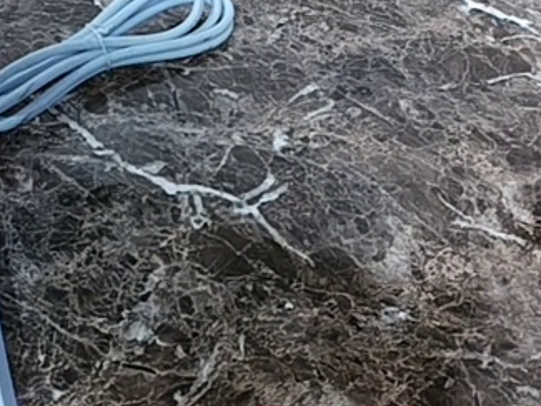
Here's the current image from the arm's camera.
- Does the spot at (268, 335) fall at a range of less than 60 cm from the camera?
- Yep.
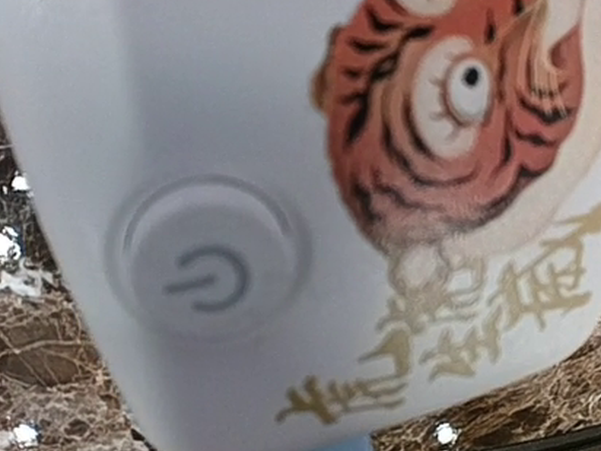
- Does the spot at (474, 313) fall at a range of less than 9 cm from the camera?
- Yep.
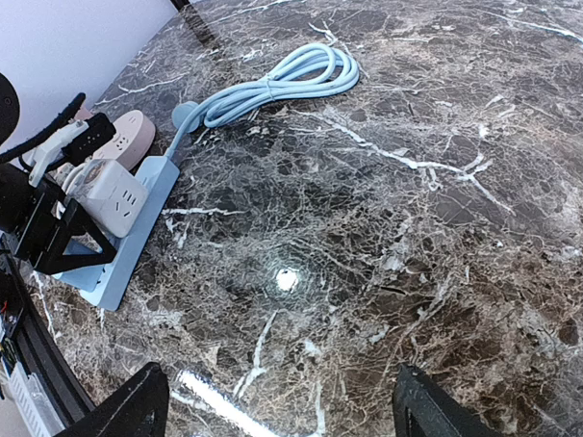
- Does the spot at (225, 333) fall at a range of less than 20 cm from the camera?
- Nope.
